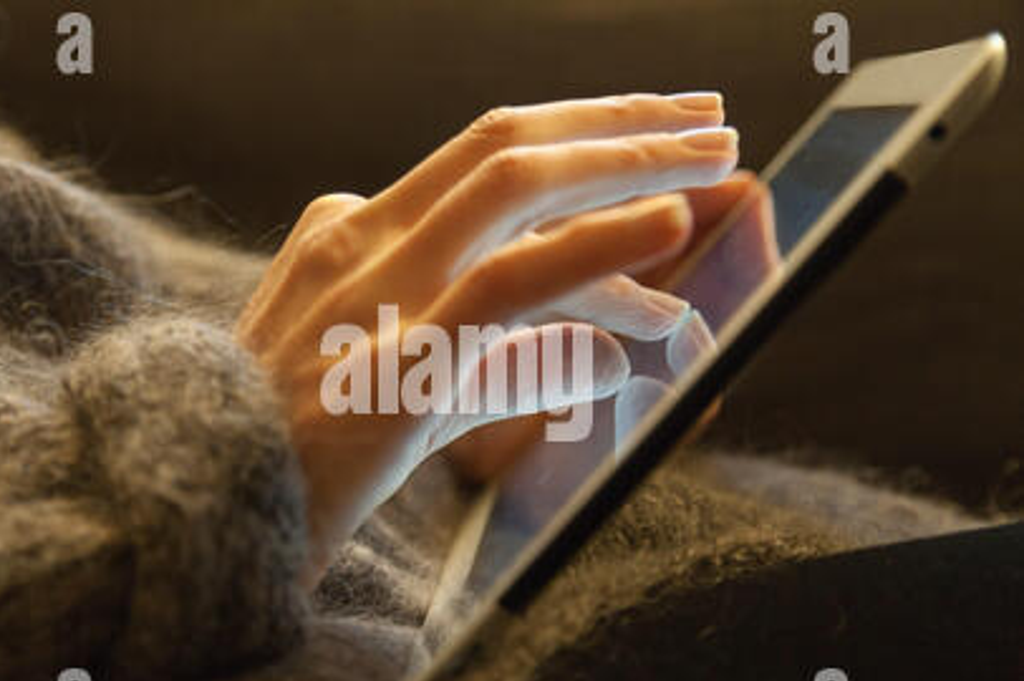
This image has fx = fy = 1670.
Q: distance between the tablet computer at (712, 331) and the tablet screen at (662, 359)? about 32 mm
Along the viewing direction, how far away is the tablet computer? about 429 mm
farther from camera: pixel (26, 566) or pixel (533, 430)? pixel (533, 430)
Could you check if the tablet screen is closer to the camera than 300 mm? Reply YES or NO. NO
How far is pixel (271, 467) from where the picture was taken? about 415 mm
What distance separates pixel (566, 631) from the camera? about 428 mm
How far apart are pixel (271, 467) and pixel (566, 631) in real space, point to point? about 87 mm
Pixel (26, 566) to pixel (533, 430), how far? about 164 mm
